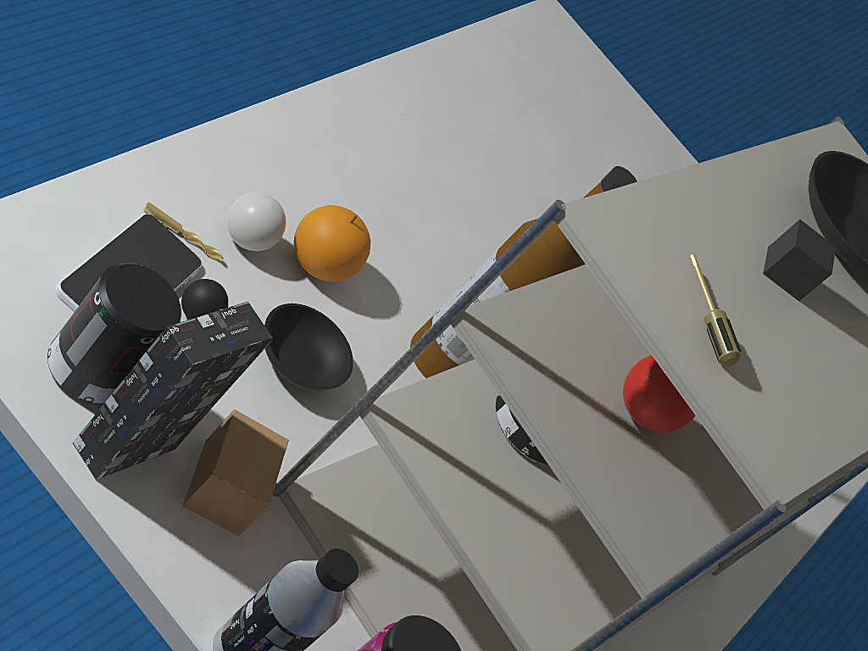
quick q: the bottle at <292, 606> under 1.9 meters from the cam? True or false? True
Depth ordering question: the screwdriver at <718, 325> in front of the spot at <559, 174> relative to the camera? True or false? True
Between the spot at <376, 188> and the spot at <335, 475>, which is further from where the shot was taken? spot at <376, 188>
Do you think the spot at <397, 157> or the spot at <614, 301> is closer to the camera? spot at <614, 301>
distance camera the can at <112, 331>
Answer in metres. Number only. 1.38
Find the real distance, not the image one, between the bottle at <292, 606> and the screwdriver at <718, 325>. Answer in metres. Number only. 0.38
